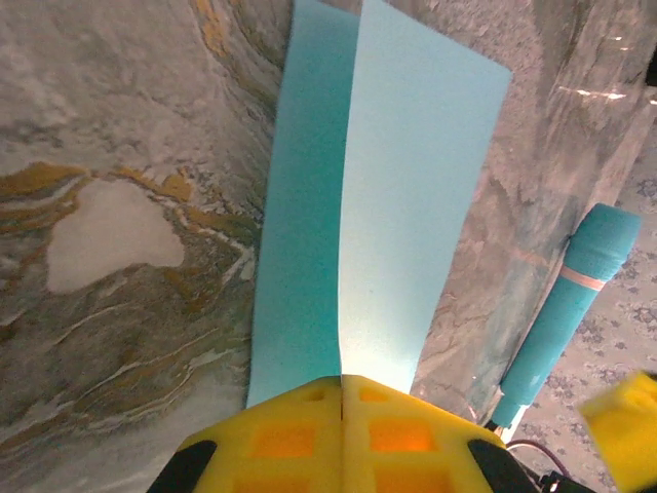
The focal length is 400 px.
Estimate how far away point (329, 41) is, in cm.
8.0
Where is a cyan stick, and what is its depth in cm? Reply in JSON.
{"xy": [559, 309], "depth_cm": 36.1}
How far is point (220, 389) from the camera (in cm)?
9.7
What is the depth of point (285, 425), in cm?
7.1
